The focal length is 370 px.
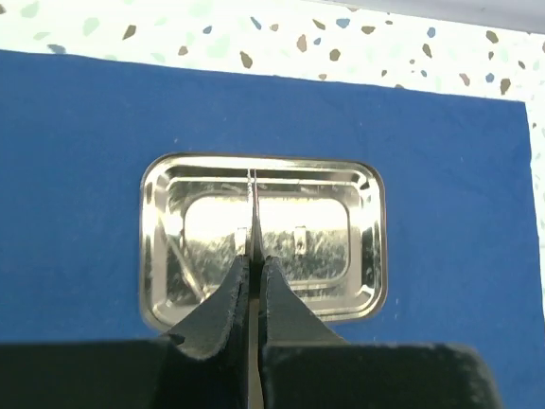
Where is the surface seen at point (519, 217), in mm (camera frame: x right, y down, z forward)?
(314, 16, 457)

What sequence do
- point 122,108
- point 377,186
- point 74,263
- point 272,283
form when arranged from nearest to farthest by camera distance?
point 272,283, point 74,263, point 122,108, point 377,186

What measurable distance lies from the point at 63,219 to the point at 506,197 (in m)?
0.495

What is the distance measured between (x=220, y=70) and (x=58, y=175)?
18.3 centimetres

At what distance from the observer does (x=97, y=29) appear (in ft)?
1.142

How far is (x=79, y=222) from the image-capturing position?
326 millimetres

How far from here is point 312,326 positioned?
80 mm

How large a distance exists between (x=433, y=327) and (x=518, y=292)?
13.1 centimetres

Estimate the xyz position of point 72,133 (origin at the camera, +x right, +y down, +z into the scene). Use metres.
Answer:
(-0.179, -0.064, 0.331)

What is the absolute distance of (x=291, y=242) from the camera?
1.235ft

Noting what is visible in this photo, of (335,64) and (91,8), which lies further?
(335,64)

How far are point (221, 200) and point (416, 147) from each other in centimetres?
23.6

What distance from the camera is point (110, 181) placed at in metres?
0.336

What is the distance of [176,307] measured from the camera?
340mm

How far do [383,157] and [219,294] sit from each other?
0.351m

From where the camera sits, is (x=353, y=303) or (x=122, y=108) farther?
(x=353, y=303)

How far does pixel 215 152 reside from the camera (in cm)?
36.3

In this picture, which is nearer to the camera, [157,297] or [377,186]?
[157,297]

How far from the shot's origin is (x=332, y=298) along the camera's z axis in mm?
381

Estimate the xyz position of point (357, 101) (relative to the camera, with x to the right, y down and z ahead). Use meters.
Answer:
(0.095, -0.116, 0.412)

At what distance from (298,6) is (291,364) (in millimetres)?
442

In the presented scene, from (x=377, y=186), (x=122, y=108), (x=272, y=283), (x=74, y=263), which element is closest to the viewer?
(x=272, y=283)

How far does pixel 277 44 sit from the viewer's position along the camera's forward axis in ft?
1.296
